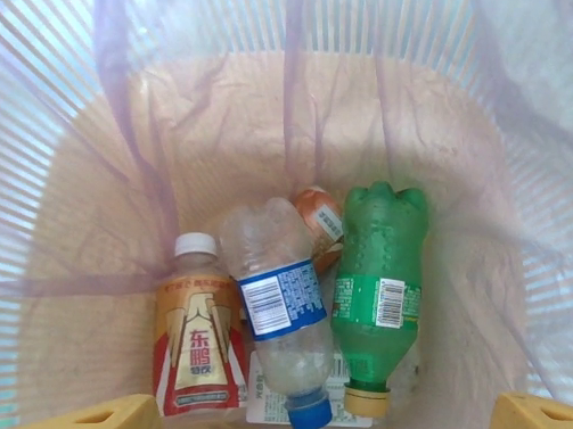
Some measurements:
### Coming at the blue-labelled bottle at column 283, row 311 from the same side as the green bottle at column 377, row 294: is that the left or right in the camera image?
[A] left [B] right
B

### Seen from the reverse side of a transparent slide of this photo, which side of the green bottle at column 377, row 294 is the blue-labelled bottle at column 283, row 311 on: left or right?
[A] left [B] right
B

